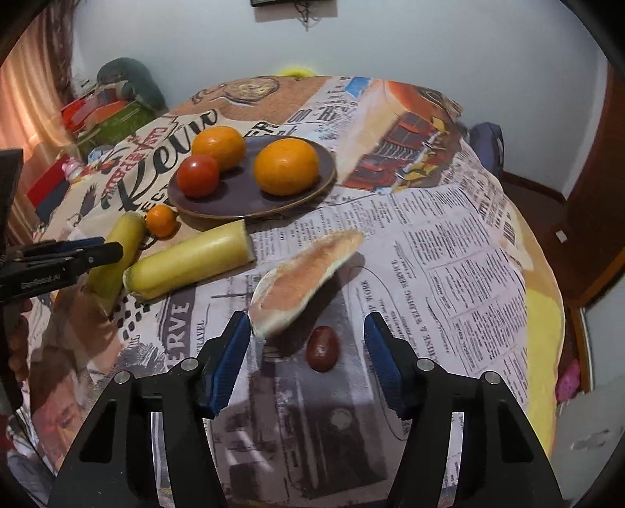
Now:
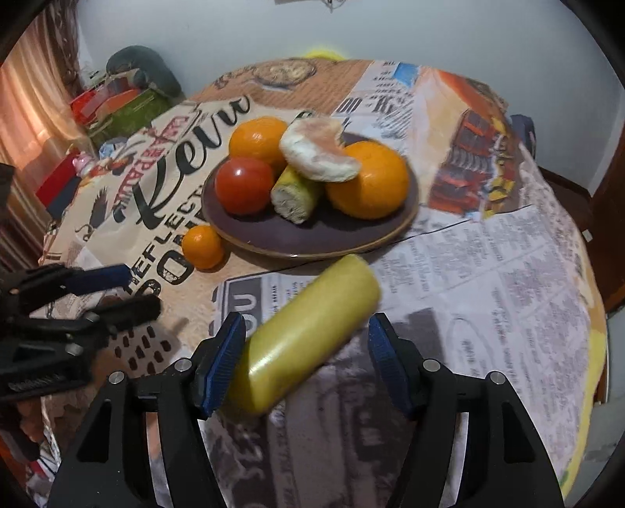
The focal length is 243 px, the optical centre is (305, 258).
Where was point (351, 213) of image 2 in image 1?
[271, 190]
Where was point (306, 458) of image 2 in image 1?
hidden
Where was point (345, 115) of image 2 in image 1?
[294, 124]
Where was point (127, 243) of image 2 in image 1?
[110, 223]
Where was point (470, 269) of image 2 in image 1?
[373, 229]
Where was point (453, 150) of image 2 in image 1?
[381, 144]
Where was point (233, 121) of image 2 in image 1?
[201, 131]
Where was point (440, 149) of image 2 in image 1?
[367, 144]
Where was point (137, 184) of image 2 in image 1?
[121, 180]
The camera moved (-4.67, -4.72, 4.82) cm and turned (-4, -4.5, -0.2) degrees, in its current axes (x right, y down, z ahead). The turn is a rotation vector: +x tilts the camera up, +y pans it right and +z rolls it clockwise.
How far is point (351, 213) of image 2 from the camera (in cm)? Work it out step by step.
Same point in image 1: (271, 190)
Lens distortion: small
Corrected for the turn = (271, 190) rotated by (4, 4.5, 0.2) degrees = (290, 172)
Parallax in x = 290 - 351 = -61 px
Pixels from centre = 290 - 305 = -15 px
Depth = (focal length × move right - pixels from centre × move ahead) / parallax = (243 × (-4.67) - (-15) × 4.82) / (-61) = (-1134.81 - (-72.3)) / (-61) = -1062.51 / (-61) = 17.4 cm
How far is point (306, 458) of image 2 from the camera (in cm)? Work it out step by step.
Same point in image 1: hidden, so can't triangulate
Depth by eye ≈ 9.8 cm
